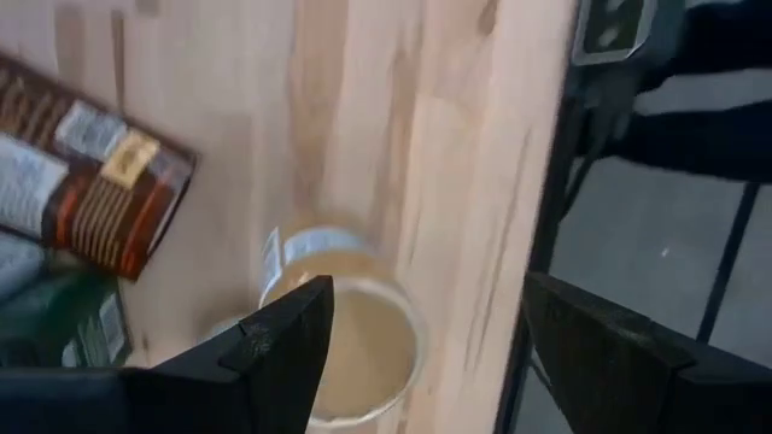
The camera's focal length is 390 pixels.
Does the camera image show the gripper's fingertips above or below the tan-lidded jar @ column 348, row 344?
above

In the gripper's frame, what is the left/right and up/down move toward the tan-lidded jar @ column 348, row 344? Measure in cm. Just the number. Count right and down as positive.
(-2, 3)

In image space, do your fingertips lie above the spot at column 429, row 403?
yes

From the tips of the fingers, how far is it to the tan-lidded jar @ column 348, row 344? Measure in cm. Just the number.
4

